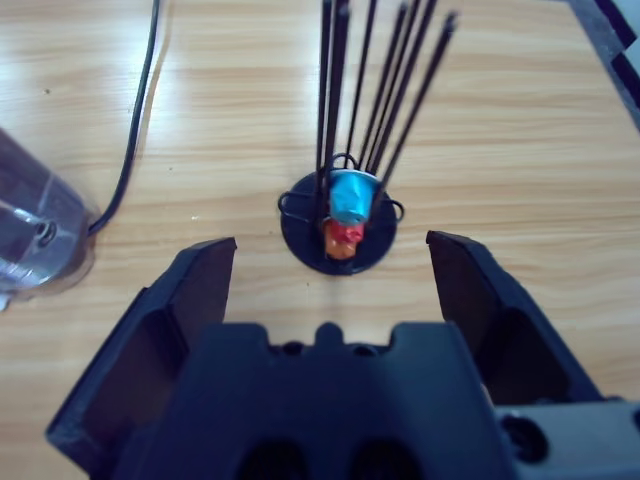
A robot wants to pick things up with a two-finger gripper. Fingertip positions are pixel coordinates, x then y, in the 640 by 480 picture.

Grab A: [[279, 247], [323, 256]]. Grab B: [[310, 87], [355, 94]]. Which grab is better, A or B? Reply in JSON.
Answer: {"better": "B", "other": "misses"}

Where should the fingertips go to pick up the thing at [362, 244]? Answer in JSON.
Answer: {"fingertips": [[302, 87], [360, 101]]}

